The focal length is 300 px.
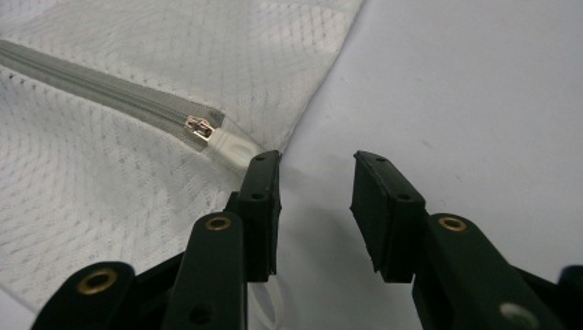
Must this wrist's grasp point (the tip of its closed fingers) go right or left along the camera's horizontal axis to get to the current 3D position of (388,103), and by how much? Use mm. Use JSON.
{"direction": "right", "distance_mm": 40}

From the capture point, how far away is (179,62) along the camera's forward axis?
163 mm

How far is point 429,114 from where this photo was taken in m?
0.144

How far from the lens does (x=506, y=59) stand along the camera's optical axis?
0.520ft

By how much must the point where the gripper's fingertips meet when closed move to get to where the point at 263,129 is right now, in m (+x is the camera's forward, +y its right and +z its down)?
(0.022, -0.021, -0.022)

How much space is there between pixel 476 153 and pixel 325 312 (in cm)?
9.6

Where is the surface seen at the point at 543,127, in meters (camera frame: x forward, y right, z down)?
(0.139, 0.118, -0.018)

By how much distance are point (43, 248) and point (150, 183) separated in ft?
0.146

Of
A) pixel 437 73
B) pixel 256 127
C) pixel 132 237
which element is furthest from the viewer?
pixel 437 73

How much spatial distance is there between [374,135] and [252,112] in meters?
0.058

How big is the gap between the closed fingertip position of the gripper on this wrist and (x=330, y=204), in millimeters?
21

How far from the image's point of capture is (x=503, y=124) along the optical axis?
0.459 ft

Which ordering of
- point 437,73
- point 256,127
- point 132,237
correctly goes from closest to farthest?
1. point 132,237
2. point 256,127
3. point 437,73

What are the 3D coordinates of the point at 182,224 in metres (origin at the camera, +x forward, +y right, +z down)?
(0.107, -0.039, 0.022)

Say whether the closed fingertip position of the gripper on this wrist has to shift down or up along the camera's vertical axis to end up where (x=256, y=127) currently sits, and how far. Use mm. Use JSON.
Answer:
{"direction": "up", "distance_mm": 23}

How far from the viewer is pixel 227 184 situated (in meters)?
0.108

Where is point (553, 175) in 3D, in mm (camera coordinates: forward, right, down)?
(127, 113, 5)

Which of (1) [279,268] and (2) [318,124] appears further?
(2) [318,124]

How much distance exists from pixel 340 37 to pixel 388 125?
6.2 cm

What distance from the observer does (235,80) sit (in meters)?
0.153

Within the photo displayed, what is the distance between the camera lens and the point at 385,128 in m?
0.142

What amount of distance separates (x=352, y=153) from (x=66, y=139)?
0.131 metres

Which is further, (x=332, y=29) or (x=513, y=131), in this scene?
(x=332, y=29)

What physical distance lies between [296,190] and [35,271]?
0.330ft

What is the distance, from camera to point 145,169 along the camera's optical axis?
119 millimetres

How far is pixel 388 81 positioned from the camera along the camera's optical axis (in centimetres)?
15.5

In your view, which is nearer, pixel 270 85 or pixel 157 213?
pixel 157 213
